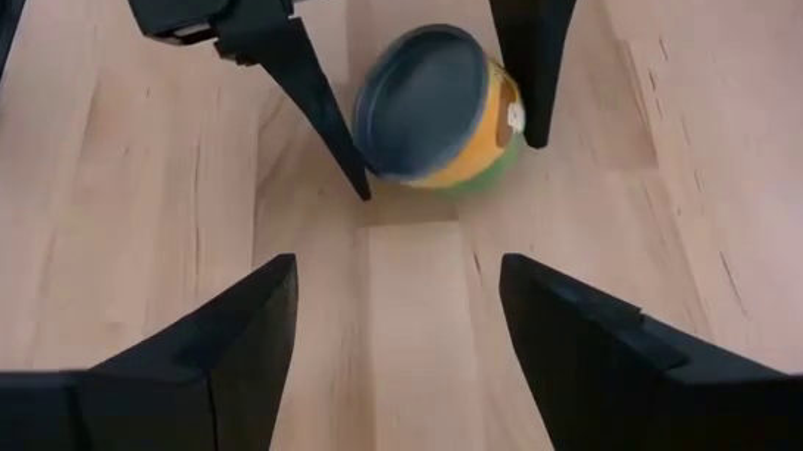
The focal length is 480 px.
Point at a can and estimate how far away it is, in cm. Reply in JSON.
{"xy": [439, 107], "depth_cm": 17.8}
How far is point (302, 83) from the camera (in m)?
0.162
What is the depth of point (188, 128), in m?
0.239
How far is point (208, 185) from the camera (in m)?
0.225
